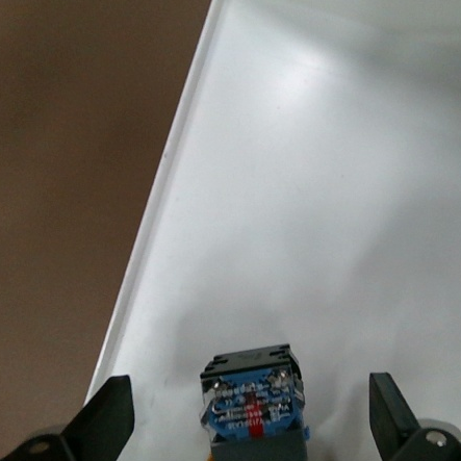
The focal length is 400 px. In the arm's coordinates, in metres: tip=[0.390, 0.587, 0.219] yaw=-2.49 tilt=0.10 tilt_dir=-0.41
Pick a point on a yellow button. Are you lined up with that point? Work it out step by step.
Yellow button: at (252, 420)
Where the gripper would land: (251, 381)
Error right in the image ≈ 0.003 m
Error up in the image ≈ -0.008 m
Image right, in the arm's axes = (cos(yaw), sin(yaw)) = (cos(-2.49), sin(-2.49)) = (-0.795, -0.606)
Image up, in the arm's axes = (-sin(yaw), cos(yaw)) = (0.606, -0.795)
Move = error right × image right + error up × image up = 0.003 × (-0.795, -0.606) + (-0.008) × (0.606, -0.795) = (-0.007, 0.005) m
New position = tip + move = (0.390, 0.587) + (-0.007, 0.005) = (0.383, 0.592) m
Distance to move = √((-0.007)² + 0.005²) = 0.009 m
Lined up (within 0.02 m)? 0.009 < 0.02, so yes
